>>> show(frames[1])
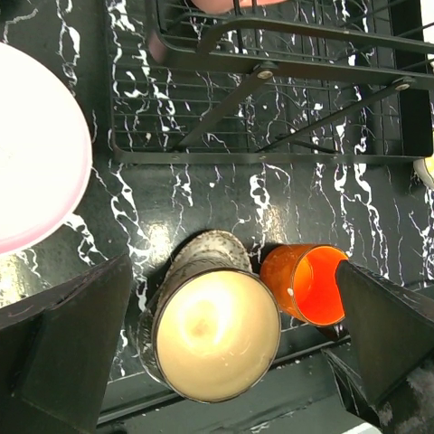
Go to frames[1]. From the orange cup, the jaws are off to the left as seen in the photo.
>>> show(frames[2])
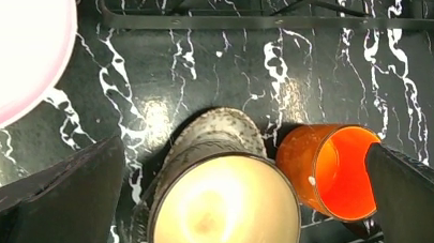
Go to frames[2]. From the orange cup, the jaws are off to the left as seen in the photo.
